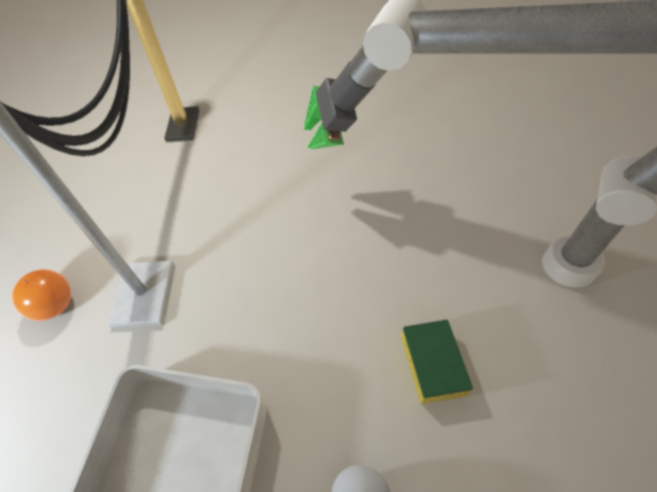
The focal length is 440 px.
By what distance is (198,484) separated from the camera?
0.531m

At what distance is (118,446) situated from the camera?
1.828 ft

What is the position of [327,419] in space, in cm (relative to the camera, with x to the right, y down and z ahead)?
(-0.2, 22.8, 57.4)

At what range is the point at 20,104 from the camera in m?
0.999

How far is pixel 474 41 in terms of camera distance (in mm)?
459

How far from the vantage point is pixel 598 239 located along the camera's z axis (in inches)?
23.46

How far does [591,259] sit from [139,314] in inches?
26.01

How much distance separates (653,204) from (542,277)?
19.8cm

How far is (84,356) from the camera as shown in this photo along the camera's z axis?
2.076 feet

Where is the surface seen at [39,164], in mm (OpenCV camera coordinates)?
(-304, -86, 437)

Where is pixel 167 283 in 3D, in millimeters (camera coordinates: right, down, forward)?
(-260, 61, 685)

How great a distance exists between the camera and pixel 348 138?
34.44 inches

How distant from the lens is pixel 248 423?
22.45 inches

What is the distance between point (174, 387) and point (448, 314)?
407 millimetres

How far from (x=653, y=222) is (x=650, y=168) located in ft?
0.952

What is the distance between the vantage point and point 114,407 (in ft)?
1.812

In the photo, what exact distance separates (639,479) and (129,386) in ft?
2.088
